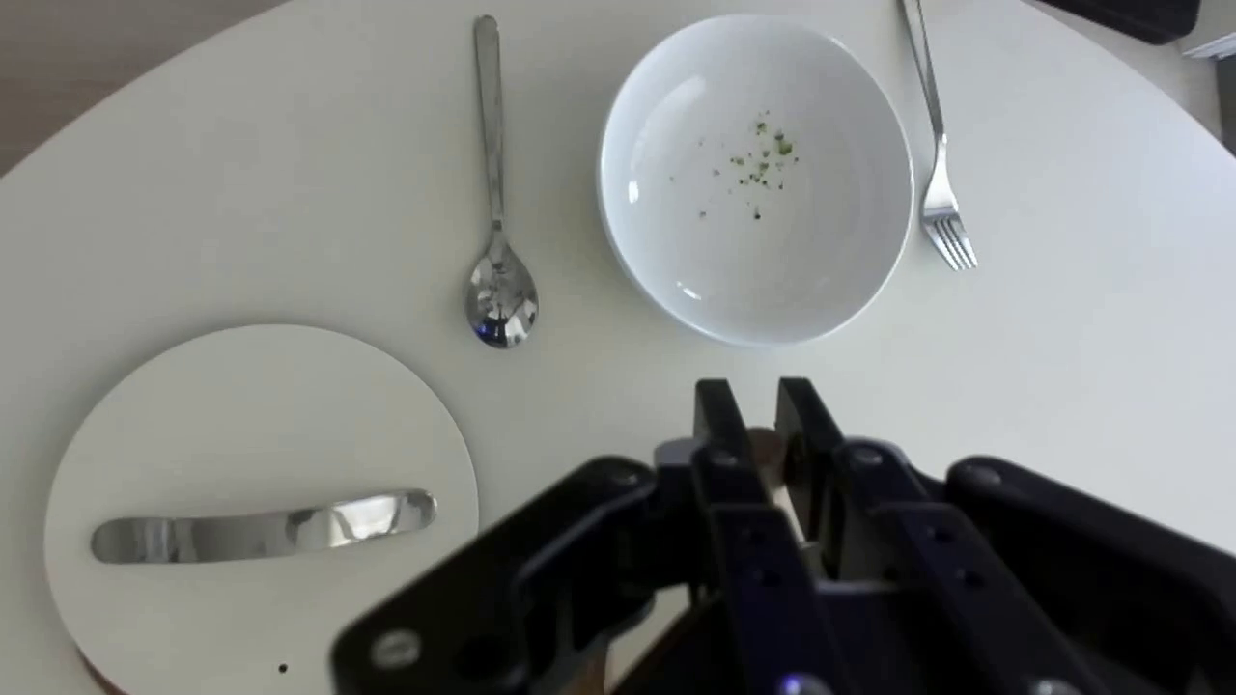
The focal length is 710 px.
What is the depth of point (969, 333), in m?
0.467
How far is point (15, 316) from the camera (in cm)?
35.4
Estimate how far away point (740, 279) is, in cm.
42.3
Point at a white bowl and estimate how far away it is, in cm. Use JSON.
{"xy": [761, 257], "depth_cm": 42.7}
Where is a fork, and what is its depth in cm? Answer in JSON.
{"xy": [941, 215], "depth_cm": 45.8}
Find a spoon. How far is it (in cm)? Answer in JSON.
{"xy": [499, 297], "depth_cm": 38.1}
